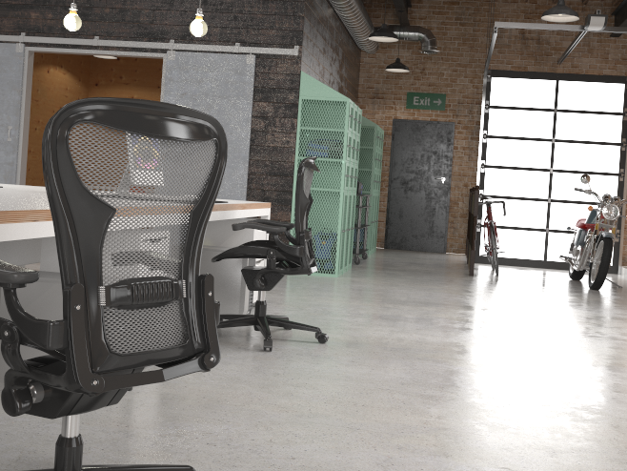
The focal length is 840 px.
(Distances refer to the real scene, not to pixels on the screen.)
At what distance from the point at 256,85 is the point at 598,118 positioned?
21.7 feet

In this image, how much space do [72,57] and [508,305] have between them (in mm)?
9158

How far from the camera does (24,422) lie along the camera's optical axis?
3.09 meters

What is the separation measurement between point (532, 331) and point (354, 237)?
5.93 metres

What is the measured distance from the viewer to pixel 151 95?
1417cm

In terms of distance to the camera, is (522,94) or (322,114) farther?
(522,94)

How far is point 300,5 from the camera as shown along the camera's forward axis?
28.3 ft

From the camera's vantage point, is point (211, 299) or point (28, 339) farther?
point (211, 299)

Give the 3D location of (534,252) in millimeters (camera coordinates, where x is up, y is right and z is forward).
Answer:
(-264, 3493, 13248)

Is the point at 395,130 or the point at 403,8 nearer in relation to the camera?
the point at 403,8

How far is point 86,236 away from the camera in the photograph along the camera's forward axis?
1.95m

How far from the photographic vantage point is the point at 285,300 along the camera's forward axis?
22.0 feet

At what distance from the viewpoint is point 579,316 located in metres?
6.88

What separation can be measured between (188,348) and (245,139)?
670 cm

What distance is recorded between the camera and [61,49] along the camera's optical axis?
9.06 meters

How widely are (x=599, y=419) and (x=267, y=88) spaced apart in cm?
587

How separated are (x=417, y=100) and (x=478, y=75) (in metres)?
1.04

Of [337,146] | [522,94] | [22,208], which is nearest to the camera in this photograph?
[22,208]

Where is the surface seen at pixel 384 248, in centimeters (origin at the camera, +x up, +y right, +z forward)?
(-20, 115, 1360)

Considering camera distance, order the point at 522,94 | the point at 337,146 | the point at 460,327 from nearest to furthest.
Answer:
the point at 460,327 < the point at 337,146 < the point at 522,94

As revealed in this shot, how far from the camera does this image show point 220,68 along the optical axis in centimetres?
876

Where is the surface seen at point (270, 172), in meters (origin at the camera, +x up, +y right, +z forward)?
(0.66, -0.45, 8.74)

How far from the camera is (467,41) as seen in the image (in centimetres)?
1325
